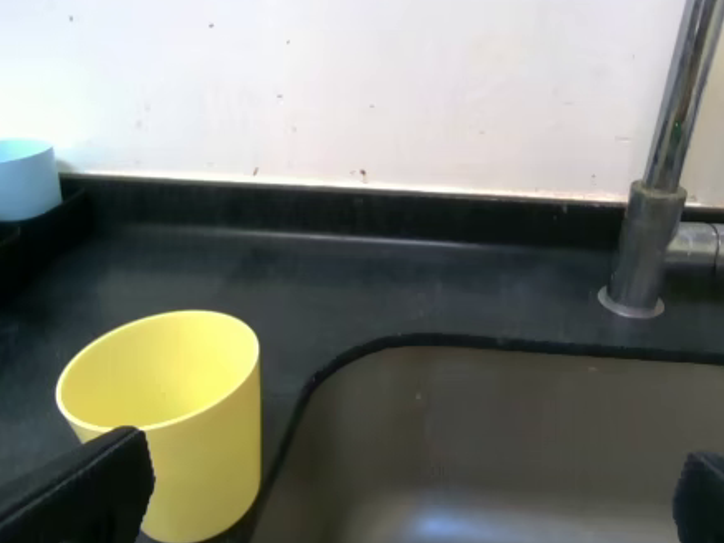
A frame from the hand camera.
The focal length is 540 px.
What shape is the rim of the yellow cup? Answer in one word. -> Round
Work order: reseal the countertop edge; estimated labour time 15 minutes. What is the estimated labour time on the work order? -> 15 minutes
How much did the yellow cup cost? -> I can't tell the yellow cup's price from the photo.
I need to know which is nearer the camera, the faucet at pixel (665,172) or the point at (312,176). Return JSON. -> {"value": "faucet at pixel (665,172)"}
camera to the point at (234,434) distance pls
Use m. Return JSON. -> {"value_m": 0.222}
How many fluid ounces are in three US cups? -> 24 fluid ounces
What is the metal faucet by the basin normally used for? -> It is normally used to supply running water.
